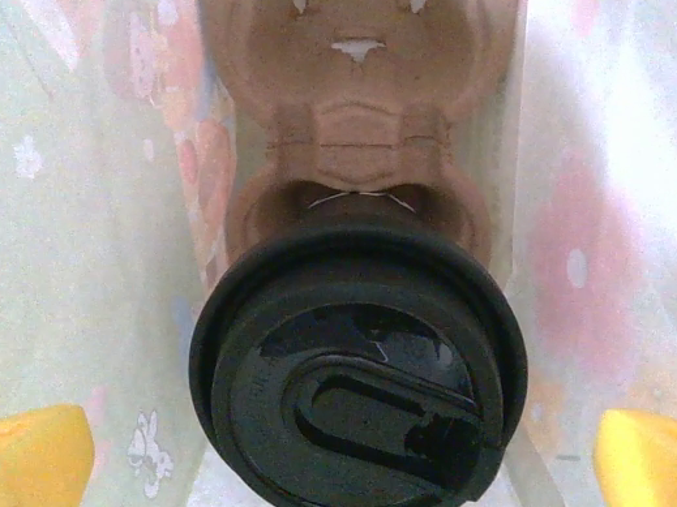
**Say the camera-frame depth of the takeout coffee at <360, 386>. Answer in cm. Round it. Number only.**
12

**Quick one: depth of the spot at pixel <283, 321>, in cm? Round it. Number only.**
12

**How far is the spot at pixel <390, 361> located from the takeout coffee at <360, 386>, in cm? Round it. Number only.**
1

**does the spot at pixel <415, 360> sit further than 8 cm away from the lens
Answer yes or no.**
yes

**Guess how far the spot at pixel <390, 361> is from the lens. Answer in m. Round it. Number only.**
0.12

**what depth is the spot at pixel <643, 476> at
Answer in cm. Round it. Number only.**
8

